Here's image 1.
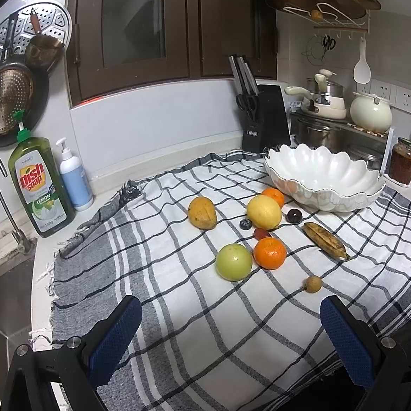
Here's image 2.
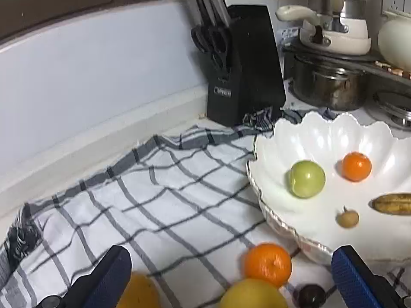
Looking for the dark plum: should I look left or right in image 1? right
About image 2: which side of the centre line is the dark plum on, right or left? right
